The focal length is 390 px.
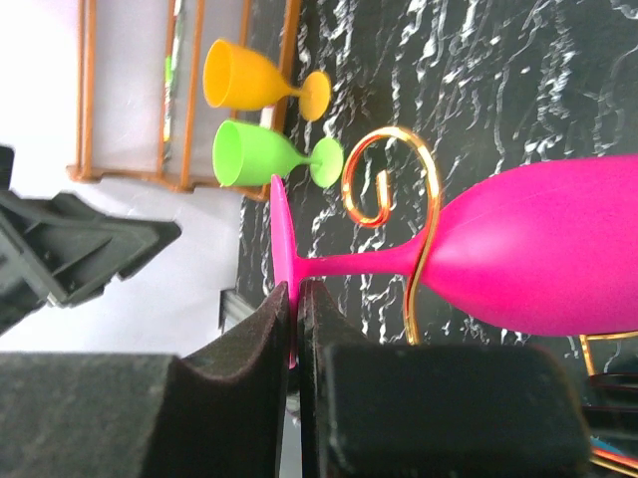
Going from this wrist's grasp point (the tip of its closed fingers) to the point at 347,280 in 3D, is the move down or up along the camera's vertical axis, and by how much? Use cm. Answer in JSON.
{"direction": "down", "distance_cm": 3.9}

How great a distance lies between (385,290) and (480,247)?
1.259 ft

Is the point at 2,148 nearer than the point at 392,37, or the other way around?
the point at 2,148

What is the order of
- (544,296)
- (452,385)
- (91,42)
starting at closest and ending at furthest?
(452,385), (544,296), (91,42)

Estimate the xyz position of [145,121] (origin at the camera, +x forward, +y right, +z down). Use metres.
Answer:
(0.703, -0.315, -0.218)

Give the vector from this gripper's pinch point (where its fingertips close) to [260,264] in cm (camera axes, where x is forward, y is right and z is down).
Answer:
(62.5, -10.8, 2.6)

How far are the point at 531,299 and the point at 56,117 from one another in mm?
732

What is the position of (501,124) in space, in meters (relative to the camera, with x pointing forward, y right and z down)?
(0.393, 0.184, -0.119)

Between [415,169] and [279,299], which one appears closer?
[279,299]

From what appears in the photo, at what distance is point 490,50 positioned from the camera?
1.302ft

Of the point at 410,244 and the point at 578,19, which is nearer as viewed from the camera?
the point at 410,244

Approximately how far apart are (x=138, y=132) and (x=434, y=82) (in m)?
0.524

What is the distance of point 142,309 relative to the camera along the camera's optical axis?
80.1 centimetres

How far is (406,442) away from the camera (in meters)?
0.029

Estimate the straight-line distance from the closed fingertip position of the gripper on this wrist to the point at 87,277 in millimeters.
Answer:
229

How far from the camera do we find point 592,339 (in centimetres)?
33.9

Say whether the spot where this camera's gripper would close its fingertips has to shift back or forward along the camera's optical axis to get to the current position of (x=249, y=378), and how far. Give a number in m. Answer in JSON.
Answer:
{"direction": "back", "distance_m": 0.084}

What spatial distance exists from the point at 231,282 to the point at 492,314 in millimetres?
793

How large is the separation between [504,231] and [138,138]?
70.9 cm

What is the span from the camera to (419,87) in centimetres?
46.6

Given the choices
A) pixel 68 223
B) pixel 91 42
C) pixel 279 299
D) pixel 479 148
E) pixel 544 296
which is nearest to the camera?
pixel 279 299

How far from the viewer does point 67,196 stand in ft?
1.185

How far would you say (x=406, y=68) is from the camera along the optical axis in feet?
1.568

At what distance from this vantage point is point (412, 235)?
48.6cm

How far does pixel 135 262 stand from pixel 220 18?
0.566 metres

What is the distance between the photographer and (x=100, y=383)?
0.103ft

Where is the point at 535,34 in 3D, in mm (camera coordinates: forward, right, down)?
(363, 202, -195)
